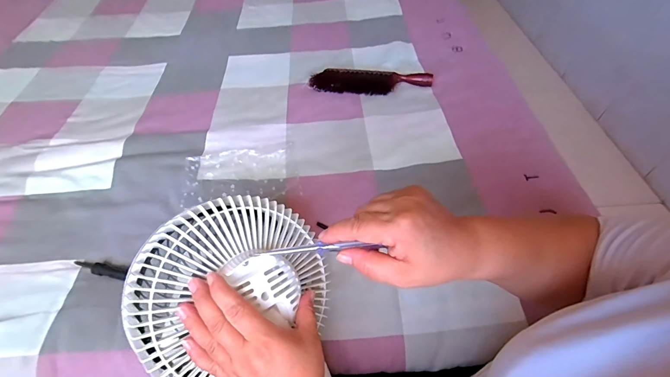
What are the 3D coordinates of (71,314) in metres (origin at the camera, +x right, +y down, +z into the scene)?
(-0.380, 0.182, 0.481)

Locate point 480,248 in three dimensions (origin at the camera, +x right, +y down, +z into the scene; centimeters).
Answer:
(12.4, 5.1, 28.5)

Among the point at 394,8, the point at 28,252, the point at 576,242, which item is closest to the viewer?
the point at 576,242

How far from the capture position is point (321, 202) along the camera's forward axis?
1.920ft

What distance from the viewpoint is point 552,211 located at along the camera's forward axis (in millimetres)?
544

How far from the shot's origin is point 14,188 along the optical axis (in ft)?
2.072

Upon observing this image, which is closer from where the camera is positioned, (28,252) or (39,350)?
(39,350)

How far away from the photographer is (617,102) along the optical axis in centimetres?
146.7

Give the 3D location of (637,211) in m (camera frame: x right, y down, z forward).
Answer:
(1.005, 0.075, 1.108)

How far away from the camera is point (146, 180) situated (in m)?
0.623

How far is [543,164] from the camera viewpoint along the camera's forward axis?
60.9 cm

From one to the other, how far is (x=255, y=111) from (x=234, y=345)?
0.549m

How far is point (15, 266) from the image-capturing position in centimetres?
53.5

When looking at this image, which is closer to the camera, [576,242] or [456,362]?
[576,242]

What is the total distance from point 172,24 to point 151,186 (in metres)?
0.680

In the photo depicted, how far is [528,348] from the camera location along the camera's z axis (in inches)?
9.56

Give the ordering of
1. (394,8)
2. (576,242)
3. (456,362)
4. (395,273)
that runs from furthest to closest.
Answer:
(394,8), (456,362), (576,242), (395,273)

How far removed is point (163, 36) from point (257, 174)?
2.050 feet

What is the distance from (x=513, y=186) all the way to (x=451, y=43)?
52.2cm

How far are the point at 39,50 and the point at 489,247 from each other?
1.222 metres

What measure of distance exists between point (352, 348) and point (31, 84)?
98.6 centimetres

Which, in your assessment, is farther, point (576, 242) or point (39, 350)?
point (39, 350)

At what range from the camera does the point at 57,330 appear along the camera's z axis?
0.467 metres
